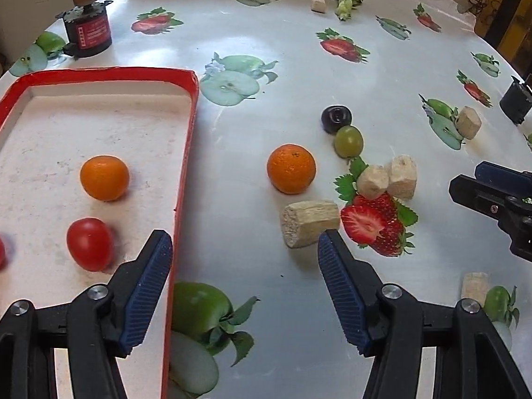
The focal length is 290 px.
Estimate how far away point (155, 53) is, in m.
0.316
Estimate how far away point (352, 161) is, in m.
0.241
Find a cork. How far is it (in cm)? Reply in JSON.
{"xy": [309, 223], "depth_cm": 17.5}
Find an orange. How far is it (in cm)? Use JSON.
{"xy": [290, 168], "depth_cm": 19.8}
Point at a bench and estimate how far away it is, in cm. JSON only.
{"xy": [282, 50], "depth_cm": 33.9}
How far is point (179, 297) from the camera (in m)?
0.161
